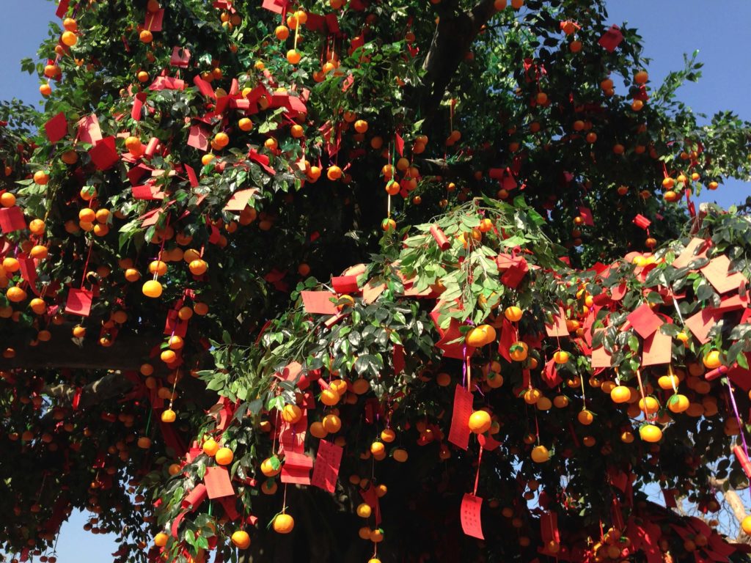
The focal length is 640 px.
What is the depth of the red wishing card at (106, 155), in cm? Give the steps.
Endpoints: (99, 139), (109, 168)
Actual span ≈ 14.6 cm
Apparent span = √((109 - 99)² + (168 - 139)²) = 31 px
Distance from the camera = focal length · actual span / apparent span = 640 · 14.6 / 31 = 301.4 cm
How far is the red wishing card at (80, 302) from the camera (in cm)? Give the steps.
Endpoints: (83, 288), (77, 315)
Actual span ≈ 13.3 cm
Apparent span = √((83 - 77)² + (315 - 288)²) = 28 px
Distance from the camera = focal length · actual span / apparent span = 640 · 13.3 / 28 = 304.0 cm
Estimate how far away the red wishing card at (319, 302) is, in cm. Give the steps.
Endpoints: (301, 298), (336, 298)
Actual span ≈ 15.1 cm
Apparent span = 336 - 301 = 35 px
Distance from the camera = focal length · actual span / apparent span = 640 · 15.1 / 35 = 276.1 cm
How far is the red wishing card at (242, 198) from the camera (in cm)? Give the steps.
Endpoints: (223, 210), (257, 189)
Actual span ≈ 18.9 cm
Apparent span = √((257 - 223)² + (210 - 189)²) = 40 px
Distance from the camera = focal length · actual span / apparent span = 640 · 18.9 / 40 = 302.4 cm
